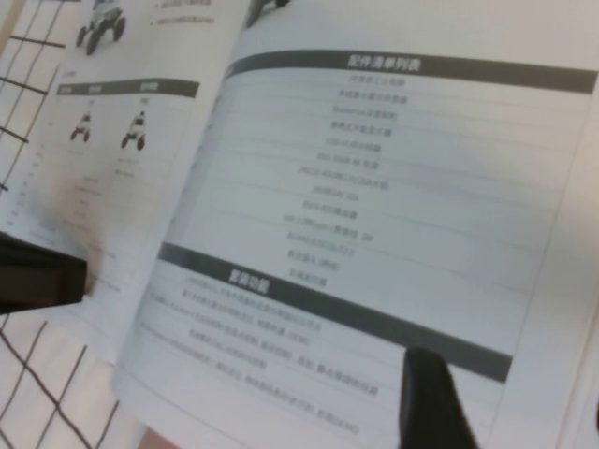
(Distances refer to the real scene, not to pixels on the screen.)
the point at (291, 187) to the point at (80, 267) straight line - 155 mm
the point at (45, 48) distance to camera - 438 mm
further back: the point at (530, 74) or the point at (67, 16) - The point at (67, 16)
the point at (359, 185) distance from the point at (389, 112) - 29 mm
the point at (291, 187) depth value - 218 mm
range the point at (67, 16) to the point at (530, 74) - 359 mm
